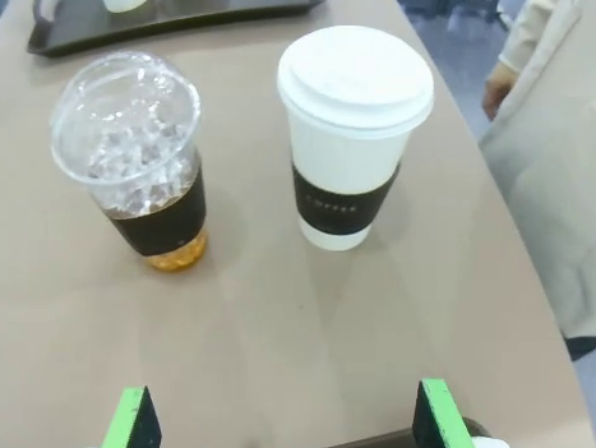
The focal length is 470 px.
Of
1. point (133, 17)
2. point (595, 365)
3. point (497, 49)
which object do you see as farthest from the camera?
point (497, 49)

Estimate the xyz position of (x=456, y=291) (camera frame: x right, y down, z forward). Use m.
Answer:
(0.119, 0.050, 0.335)

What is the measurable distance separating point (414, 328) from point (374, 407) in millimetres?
66

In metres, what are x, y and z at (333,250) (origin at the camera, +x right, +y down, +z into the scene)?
(0.027, 0.021, 0.360)

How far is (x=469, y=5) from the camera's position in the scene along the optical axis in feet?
6.03

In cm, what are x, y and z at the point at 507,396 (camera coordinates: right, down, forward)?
(14.3, 11.7, 28.3)

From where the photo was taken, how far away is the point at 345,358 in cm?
31.8

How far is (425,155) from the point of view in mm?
412

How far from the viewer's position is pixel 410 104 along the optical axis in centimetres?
21.4

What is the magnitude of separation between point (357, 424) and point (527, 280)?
16.8cm

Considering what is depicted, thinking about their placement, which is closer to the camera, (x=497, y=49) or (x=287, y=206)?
(x=287, y=206)

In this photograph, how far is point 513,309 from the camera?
31.7 centimetres

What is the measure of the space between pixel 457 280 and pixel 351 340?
9.4 centimetres

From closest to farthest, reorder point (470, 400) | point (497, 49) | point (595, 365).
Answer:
1. point (470, 400)
2. point (595, 365)
3. point (497, 49)

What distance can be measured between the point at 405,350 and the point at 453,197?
142mm

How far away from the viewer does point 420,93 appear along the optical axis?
215 millimetres

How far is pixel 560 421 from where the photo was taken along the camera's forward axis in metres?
0.26

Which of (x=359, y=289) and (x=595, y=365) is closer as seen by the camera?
(x=359, y=289)

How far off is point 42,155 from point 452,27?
181.6cm

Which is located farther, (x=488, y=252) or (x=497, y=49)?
(x=497, y=49)

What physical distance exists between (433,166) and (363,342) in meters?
0.17

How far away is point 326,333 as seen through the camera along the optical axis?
1.077ft

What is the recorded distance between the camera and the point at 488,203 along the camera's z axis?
14.58 inches
